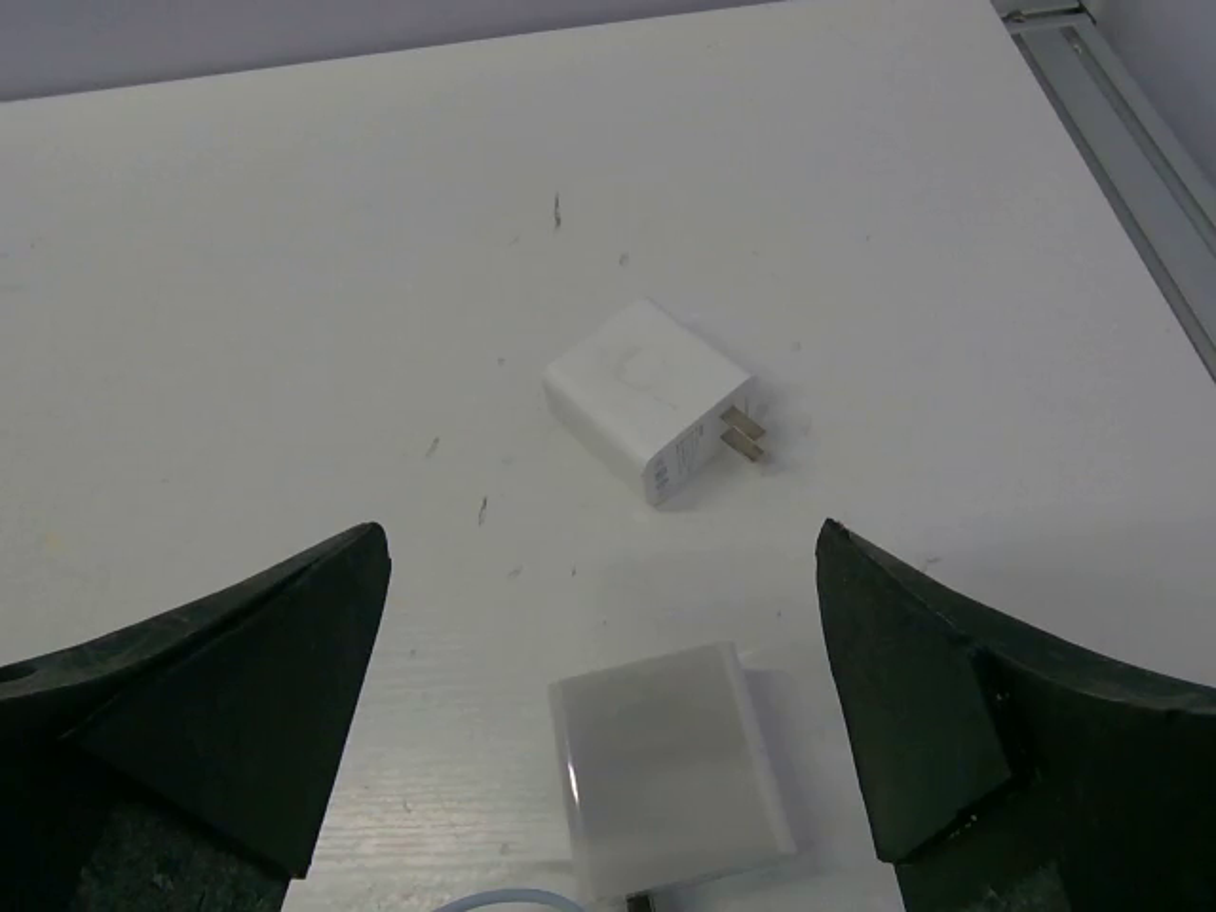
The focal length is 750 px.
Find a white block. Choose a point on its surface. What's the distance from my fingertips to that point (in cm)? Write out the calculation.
Where the fingertips would meet: pixel (596, 545), depth ≈ 14.9 cm
White block: pixel (671, 764), depth ≈ 19.2 cm
Ahead = object depth - fingertip depth = 19.2 - 14.9 = 4.3 cm
Right of the fingertips ≈ 1.8 cm
Down from the fingertips ≈ 6.2 cm
Distance = sqrt(ahead^2 + right^2 + down^2) = sqrt(4.3^2 + 1.8^2 + 6.2^2) = 7.8 cm
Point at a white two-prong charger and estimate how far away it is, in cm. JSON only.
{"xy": [646, 399], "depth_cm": 25.2}
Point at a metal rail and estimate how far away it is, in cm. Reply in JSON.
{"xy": [1121, 133], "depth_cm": 36.5}
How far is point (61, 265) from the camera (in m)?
0.372
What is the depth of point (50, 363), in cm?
33.5
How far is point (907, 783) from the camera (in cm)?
9.9
